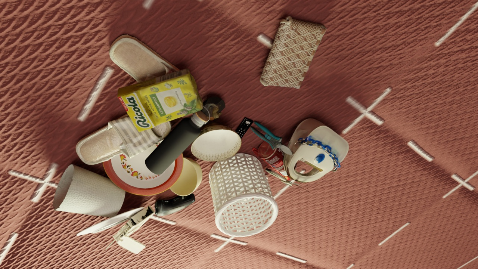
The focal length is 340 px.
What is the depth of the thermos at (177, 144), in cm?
92.2
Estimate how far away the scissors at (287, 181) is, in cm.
113.6
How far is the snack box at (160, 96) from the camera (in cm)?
84.2
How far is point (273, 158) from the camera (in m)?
1.054
